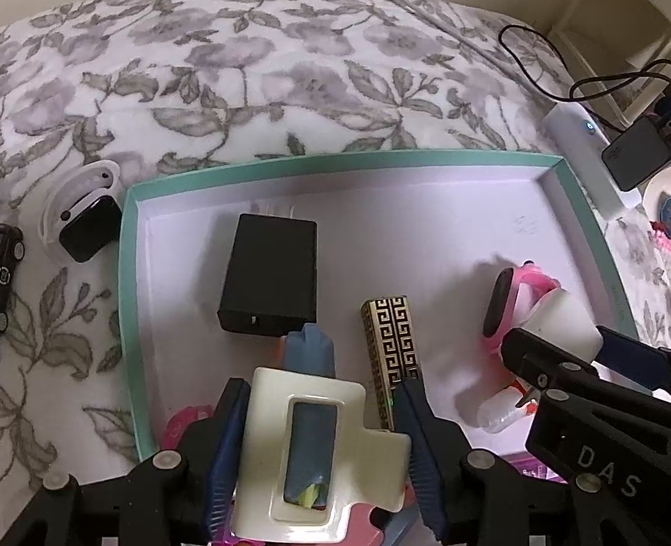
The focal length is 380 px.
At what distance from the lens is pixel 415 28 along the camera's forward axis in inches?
12.48

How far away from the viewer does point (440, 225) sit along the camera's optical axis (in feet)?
0.732

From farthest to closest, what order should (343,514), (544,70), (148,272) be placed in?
(544,70) > (148,272) > (343,514)

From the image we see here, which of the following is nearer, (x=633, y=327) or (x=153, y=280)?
(x=153, y=280)

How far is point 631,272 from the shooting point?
258 millimetres

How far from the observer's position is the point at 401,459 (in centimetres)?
9.5

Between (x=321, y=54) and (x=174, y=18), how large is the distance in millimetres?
145

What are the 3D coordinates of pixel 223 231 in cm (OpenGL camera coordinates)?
(-5.9, 2.2, -19.5)

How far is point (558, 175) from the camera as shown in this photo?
245mm

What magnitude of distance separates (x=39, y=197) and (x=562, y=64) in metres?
0.570

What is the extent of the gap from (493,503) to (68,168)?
268 mm

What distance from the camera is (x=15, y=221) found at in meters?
0.173

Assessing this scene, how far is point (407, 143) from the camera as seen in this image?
241 millimetres

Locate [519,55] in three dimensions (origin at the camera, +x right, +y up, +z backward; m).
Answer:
(0.216, 0.255, -0.351)

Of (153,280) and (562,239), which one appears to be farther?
(562,239)

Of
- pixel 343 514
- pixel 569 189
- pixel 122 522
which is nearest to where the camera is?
pixel 122 522

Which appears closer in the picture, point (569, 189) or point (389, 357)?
point (389, 357)

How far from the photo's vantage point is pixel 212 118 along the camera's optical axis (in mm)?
216

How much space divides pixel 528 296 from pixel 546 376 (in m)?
0.111

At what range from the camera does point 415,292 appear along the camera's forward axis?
20.3cm

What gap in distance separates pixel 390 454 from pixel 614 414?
0.066 meters

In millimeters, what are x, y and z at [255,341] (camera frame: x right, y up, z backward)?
(-38, -33, -176)

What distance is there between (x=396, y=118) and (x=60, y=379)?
0.259 metres
